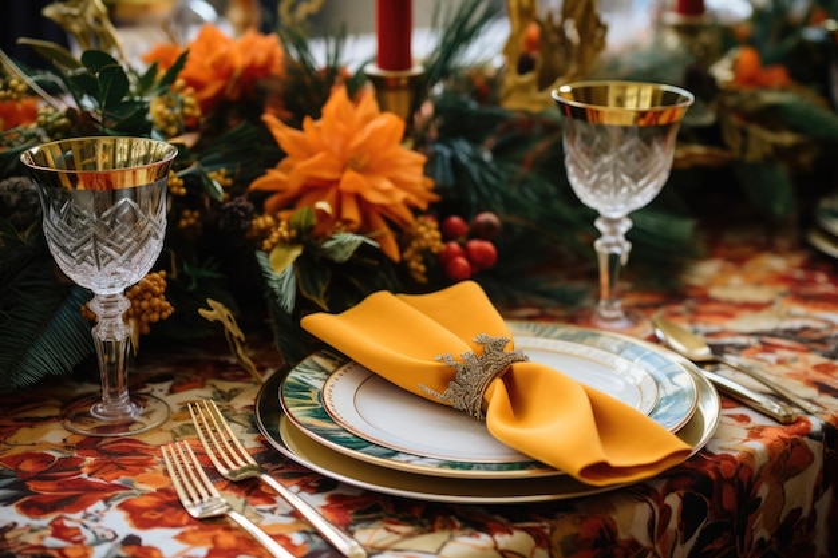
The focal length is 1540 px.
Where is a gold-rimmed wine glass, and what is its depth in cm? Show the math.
Pixel: (106, 254)
Edge pixels: (98, 139), (117, 434)
Span in the image = sqrt((117 - 98)^2 + (434 - 139)^2) = 296 px
True span ≈ 19.0 cm
Distance from the camera = focal length * true span / span in the image = 1540 * 19.0 / 296 = 98.9 cm
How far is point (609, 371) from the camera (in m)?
1.07
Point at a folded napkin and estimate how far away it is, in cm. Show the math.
Pixel: (510, 383)
Edge pixels: (307, 316), (671, 466)
Span in the image = sqrt((671 - 307)^2 + (466 - 316)^2) = 394 px
True span ≈ 25.5 cm
Distance from the camera = focal length * true span / span in the image = 1540 * 25.5 / 394 = 99.7 cm
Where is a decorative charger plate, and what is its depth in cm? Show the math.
Pixel: (451, 487)
Edge pixels: (279, 451), (708, 439)
Span in the image = sqrt((708 - 279)^2 + (451 - 439)^2) = 429 px
True span ≈ 26.1 cm
Distance from the camera = focal length * true span / span in the image = 1540 * 26.1 / 429 = 93.7 cm
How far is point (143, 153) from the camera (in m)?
1.03
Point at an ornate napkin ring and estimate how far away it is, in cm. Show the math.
Pixel: (477, 374)
Edge pixels: (449, 400), (509, 340)
Span in the image = sqrt((509 - 449)^2 + (400 - 340)^2) = 85 px
True span ≈ 5.5 cm
Distance from the camera = focal length * true span / span in the image = 1540 * 5.5 / 85 = 99.6 cm
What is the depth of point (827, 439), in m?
1.04
